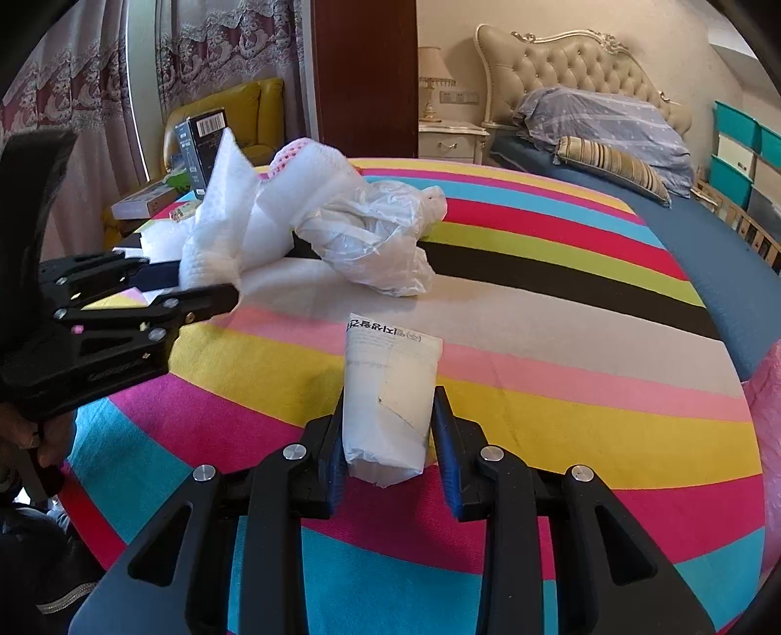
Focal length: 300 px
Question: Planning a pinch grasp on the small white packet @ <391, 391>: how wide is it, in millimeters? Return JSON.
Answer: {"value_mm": 31}

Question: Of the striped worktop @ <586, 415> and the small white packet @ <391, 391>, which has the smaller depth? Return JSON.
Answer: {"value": "small white packet"}

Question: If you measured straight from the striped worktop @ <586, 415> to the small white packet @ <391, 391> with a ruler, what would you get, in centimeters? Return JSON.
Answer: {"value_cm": 10.0}

